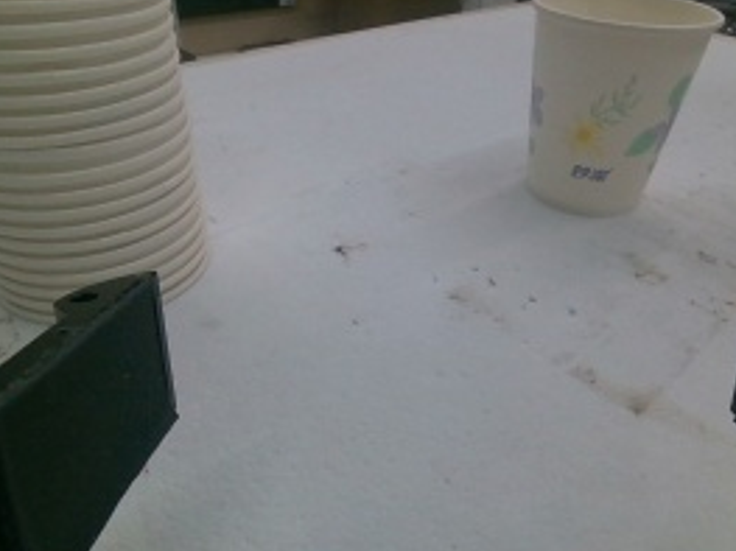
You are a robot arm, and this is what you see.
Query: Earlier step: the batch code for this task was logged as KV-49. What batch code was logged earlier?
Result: The batch code logged was KV-49.
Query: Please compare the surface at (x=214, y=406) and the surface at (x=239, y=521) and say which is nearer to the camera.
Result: The surface at (x=239, y=521)
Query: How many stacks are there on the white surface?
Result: One stack.
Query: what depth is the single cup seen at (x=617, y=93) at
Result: 227 mm
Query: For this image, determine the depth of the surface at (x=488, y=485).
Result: 144 mm
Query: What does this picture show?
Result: A stack of pale paper cups and a separate cup with a floral print stand on a stained white surface, with dark gripper parts at the edges.
